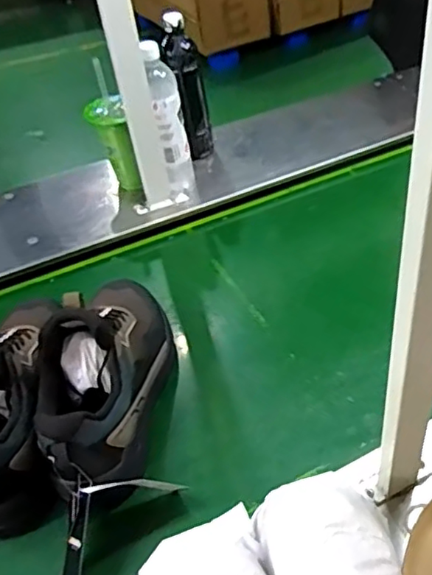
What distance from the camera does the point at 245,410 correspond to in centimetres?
72.2

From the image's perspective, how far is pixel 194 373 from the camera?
2.532 ft

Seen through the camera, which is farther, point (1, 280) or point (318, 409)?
point (1, 280)

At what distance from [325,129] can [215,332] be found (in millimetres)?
578

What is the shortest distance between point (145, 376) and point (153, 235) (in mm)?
376

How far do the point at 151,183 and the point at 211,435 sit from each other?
1.590 feet

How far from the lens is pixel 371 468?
1.956 feet

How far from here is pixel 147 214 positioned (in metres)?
1.040

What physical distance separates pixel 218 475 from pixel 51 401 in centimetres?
19.9

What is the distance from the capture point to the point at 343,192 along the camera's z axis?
1.014 m

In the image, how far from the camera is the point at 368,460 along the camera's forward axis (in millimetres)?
606

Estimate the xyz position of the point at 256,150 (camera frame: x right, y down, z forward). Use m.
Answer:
(0.082, -0.243, 1.142)

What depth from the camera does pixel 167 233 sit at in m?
1.033

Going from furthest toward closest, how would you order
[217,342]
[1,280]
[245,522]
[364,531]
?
[1,280]
[217,342]
[245,522]
[364,531]

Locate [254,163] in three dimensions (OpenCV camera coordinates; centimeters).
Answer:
(7.8, -21.6, 111.6)

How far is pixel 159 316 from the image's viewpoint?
0.815m

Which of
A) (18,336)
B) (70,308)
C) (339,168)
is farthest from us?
(339,168)

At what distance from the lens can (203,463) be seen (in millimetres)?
662

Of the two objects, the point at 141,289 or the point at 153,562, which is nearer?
the point at 153,562

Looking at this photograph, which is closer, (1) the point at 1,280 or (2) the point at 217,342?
(2) the point at 217,342

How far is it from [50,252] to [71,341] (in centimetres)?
36.8

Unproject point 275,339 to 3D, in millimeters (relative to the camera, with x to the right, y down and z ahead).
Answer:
(84, 74, 804)

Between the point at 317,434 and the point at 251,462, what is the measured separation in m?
0.087
